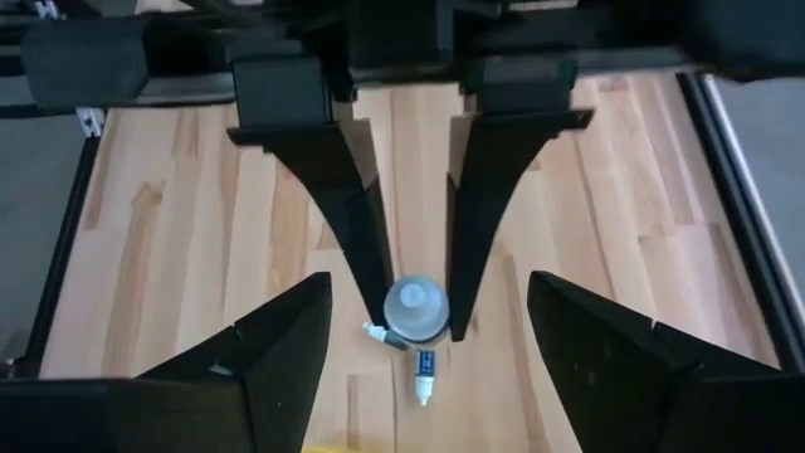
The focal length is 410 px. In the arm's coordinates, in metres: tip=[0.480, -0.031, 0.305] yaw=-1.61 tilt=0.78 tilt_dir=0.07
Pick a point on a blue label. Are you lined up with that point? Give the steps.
Blue label: at (425, 356)
Going straight down, the gripper lands at: (439, 293)
Gap right in the picture ≈ -0.018 m
Gap up in the picture ≈ 0.013 m, ignoring height (the point only appears below the landing spot because of the viewpoint)
Picture right, in the arm's axes = (cos(yaw), sin(yaw)) = (cos(-1.61), sin(-1.61)) = (-0.039, -0.999)
Picture up, in the arm's axes = (-sin(yaw), cos(yaw)) = (0.999, -0.039)
Move = gap right · picture right + gap up · picture up = -0.018 · (-0.039, -0.999) + 0.013 · (0.999, -0.039) = (0.014, 0.017) m
Target = tip + move = (0.480, -0.031) + (0.014, 0.017) = (0.494, -0.014) m
Length of the move = √(0.014² + 0.017²) = 0.022 m
Lined up (within 0.02 m)? 0.022 ≥ 0.02, so no
